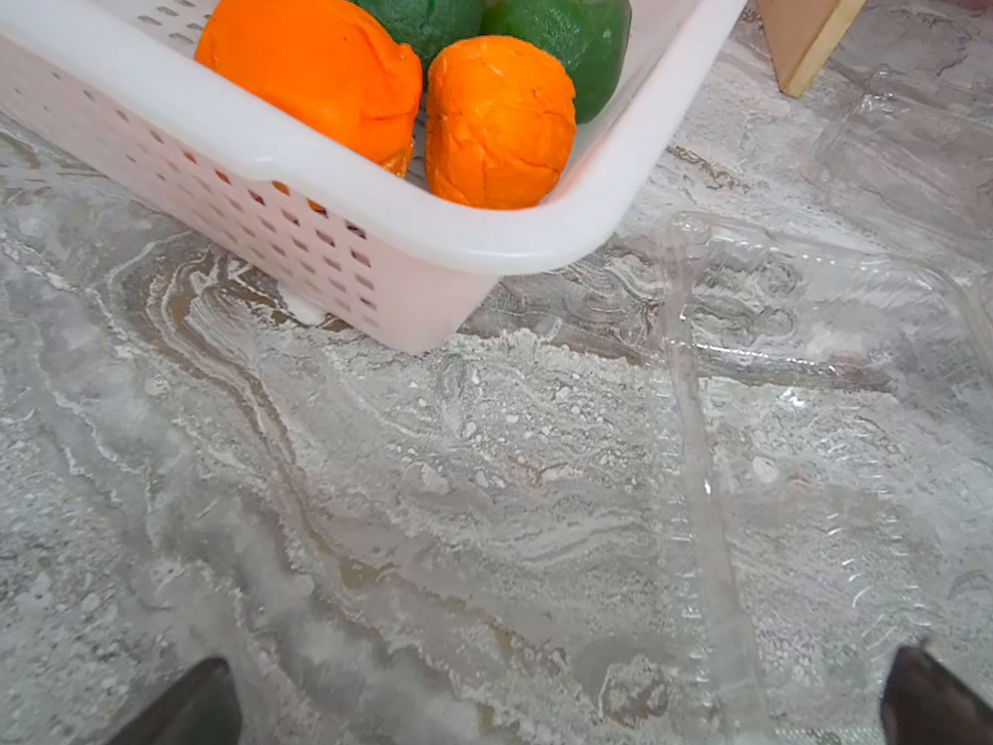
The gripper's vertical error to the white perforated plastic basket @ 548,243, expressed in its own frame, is 37 mm up.
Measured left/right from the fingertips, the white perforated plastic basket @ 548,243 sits 3 mm left.
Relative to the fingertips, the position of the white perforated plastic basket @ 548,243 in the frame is higher.
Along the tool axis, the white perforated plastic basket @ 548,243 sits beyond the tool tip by 69 mm.
